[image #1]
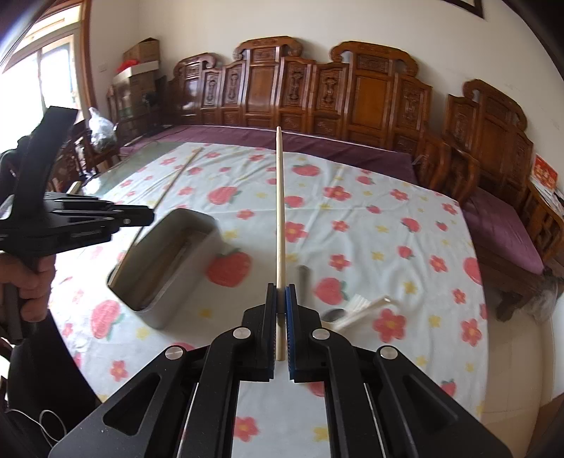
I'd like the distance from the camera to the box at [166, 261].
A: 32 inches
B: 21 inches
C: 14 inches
C
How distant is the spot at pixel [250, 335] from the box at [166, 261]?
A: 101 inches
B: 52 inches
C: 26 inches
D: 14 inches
D
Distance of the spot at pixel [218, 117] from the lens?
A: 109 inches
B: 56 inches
B
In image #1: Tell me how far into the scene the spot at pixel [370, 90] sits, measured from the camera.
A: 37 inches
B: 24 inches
A
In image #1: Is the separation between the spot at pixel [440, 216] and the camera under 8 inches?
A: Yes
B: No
B
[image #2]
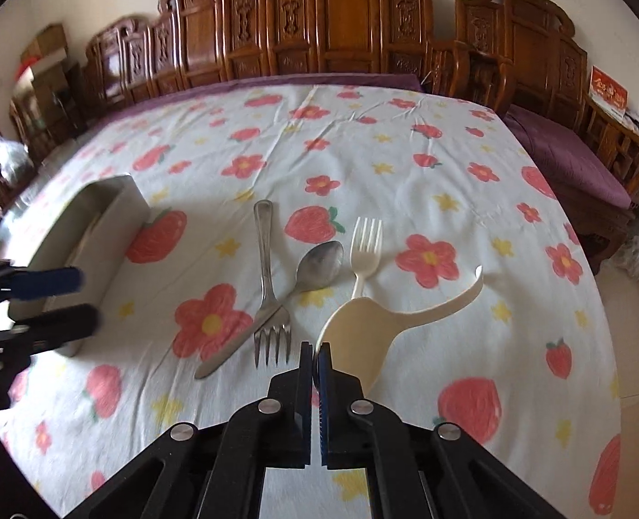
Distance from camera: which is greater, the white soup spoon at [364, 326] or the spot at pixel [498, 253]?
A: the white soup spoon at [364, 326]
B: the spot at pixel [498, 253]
B
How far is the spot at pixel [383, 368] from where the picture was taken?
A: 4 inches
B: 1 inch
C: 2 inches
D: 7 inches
D
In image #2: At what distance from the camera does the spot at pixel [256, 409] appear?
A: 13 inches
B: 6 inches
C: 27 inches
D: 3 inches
D
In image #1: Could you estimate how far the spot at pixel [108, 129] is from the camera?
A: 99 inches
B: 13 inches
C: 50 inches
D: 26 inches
C
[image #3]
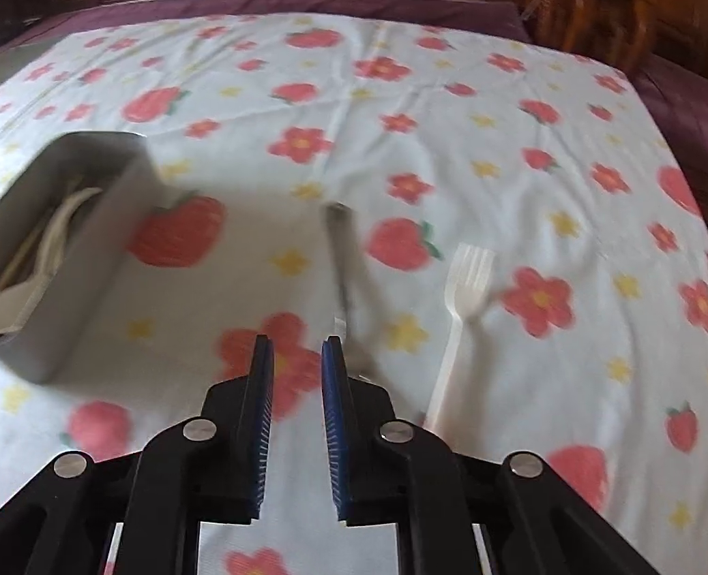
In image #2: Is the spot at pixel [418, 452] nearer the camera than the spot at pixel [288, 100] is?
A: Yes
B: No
A
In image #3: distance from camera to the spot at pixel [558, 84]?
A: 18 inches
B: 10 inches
A
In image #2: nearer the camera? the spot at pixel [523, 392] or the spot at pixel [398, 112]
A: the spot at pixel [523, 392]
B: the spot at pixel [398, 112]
A
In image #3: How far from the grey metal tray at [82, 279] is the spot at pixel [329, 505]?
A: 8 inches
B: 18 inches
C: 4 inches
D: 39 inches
A
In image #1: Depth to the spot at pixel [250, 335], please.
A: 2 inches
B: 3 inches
B
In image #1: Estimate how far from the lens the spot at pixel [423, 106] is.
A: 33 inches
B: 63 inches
A
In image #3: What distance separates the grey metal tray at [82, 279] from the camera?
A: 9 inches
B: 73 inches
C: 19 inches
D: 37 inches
A
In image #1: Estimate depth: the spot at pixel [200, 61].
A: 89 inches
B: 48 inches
B
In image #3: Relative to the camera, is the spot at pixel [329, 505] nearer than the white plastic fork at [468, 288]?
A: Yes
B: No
A
